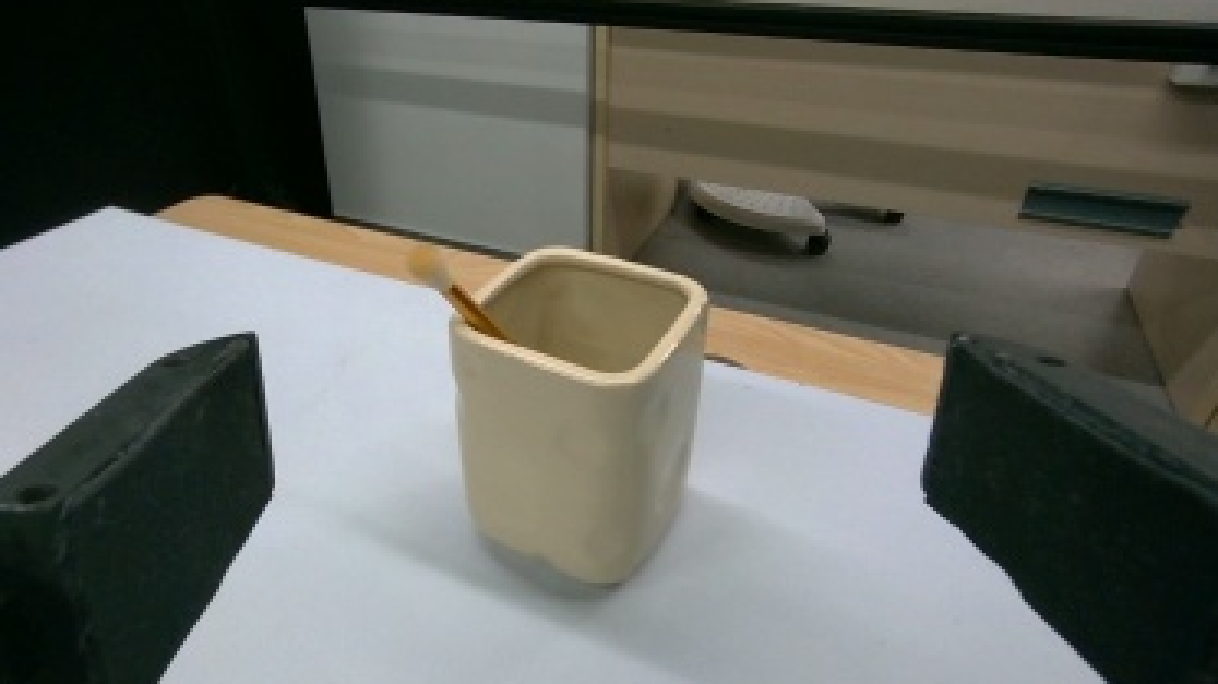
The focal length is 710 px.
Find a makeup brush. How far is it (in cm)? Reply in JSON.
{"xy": [427, 270], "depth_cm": 24.0}
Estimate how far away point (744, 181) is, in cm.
143.8
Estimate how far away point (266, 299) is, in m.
0.493
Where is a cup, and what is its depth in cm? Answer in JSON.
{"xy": [577, 394], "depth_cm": 23.1}
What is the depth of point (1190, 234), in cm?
110.7
